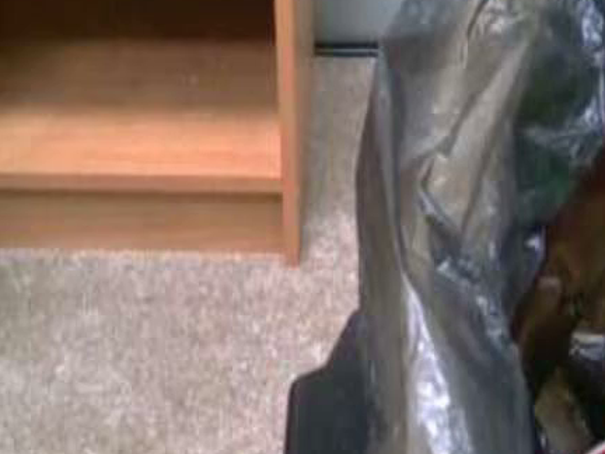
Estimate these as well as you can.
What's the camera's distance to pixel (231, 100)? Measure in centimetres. 68.4
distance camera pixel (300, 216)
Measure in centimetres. 63.0
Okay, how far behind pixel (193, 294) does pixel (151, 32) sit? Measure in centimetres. 17.4
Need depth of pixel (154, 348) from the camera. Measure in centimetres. 55.8
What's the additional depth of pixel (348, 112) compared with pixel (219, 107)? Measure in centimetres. 12.1
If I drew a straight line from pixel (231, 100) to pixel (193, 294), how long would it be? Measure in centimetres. 16.0
